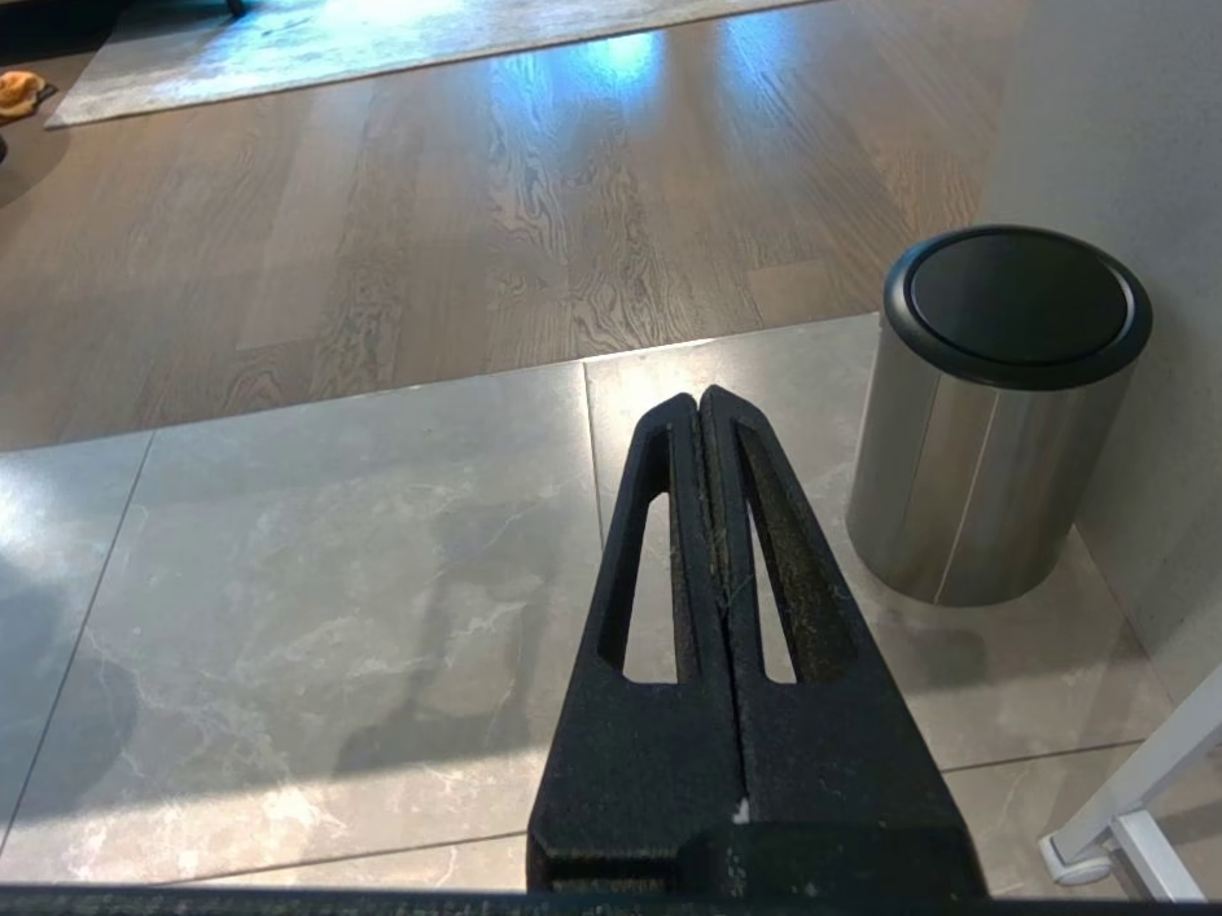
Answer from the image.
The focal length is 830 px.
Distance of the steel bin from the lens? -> 630 millimeters
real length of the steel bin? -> 352 millimeters
